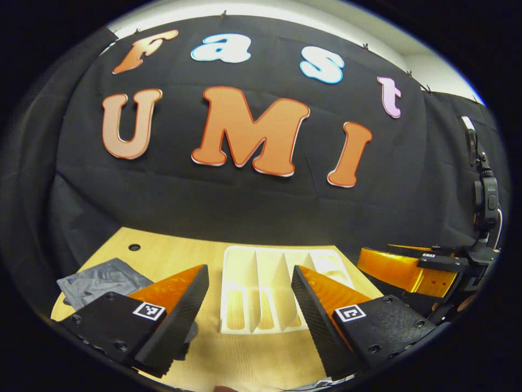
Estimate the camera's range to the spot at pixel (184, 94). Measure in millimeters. 426 millimeters
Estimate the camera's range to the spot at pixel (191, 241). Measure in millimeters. 694 millimeters
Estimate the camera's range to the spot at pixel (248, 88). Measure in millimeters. 449 millimeters
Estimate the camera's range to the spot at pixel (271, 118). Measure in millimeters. 514 millimeters
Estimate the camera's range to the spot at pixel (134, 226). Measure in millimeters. 641 millimeters
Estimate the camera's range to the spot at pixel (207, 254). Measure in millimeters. 635 millimeters
